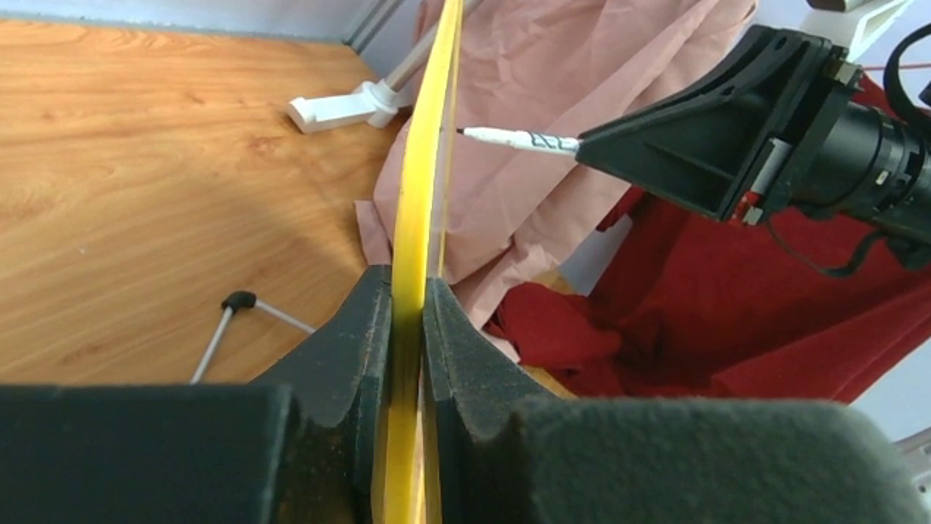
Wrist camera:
How far forward along the tool axis does the marker sit relative to the gripper's fingertips (centimeters)? Just the number. 17.2
To grab the marker, do I steer left or right? right
